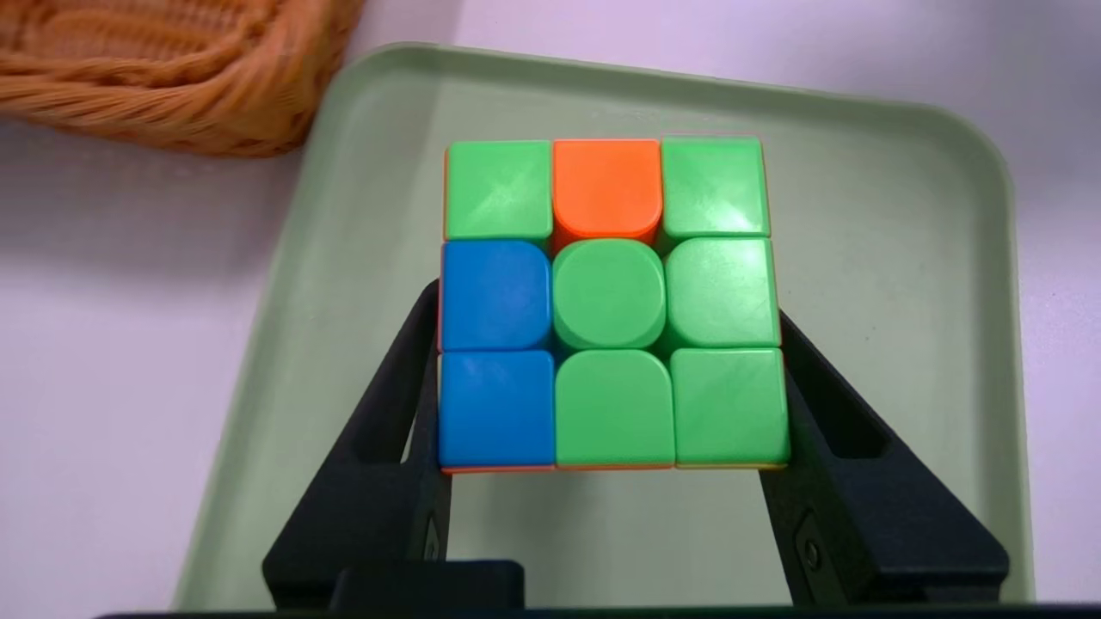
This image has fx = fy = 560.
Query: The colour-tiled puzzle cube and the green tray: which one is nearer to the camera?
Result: the colour-tiled puzzle cube
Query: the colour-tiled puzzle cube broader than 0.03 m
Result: yes
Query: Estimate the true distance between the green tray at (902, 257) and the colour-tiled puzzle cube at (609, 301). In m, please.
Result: 0.170 m
